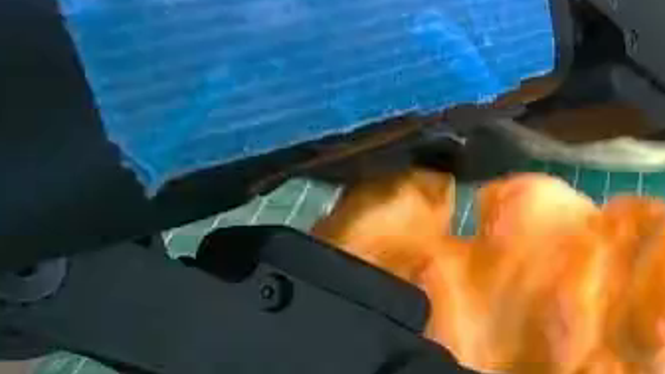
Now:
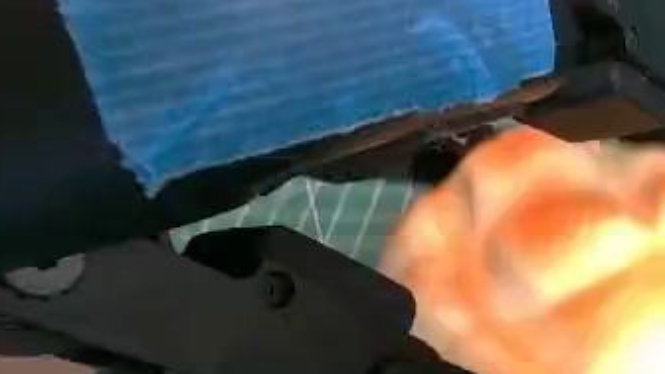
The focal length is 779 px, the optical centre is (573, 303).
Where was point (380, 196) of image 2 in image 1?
hidden
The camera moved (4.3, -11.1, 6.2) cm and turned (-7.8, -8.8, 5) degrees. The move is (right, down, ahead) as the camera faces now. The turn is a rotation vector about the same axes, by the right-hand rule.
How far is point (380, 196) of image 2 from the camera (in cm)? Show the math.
Match in image 1: hidden, so can't triangulate
Depth by eye ~ 22.2 cm
